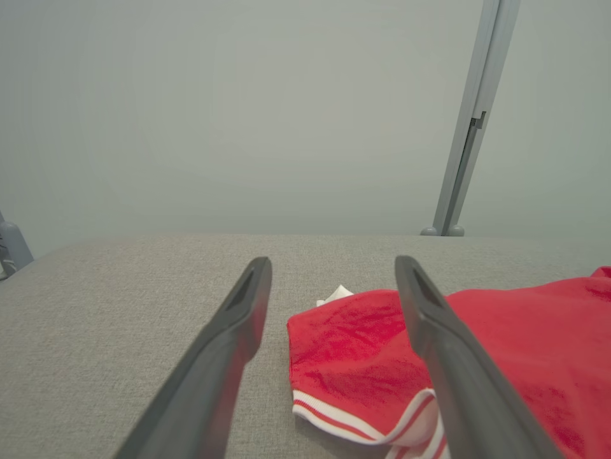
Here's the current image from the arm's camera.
How far back from the lens is pixel (195,375)? A rough figure will do.
It's roughly 7 cm from the lens.

Estimate the distance between the camera and pixel (10,94). A rough figure will do.
It's 62 cm away.

I'd like the distance from the camera to pixel (532,338). A rough figure will do.
I'd say 19 cm.

What is the depth value of pixel (466,379)? A rough figure will do.
It's roughly 6 cm from the lens.

What depth would a depth sensor at the camera report for pixel (387,363)? A rough figure will do.
The depth is 18 cm.

